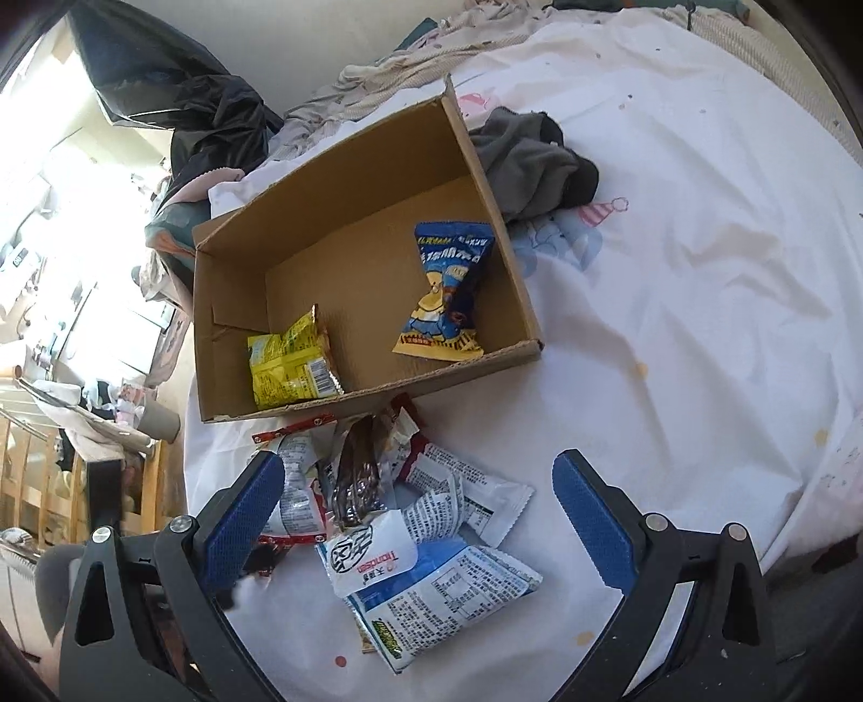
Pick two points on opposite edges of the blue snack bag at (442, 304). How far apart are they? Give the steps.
True span ≈ 10.8 cm
Edge pixels: (437, 361), (450, 221)
Apparent span = √((450 - 437)² + (361 - 221)²) = 141 px
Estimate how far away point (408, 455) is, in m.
0.224
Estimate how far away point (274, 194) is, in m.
0.239
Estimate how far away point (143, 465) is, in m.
1.183
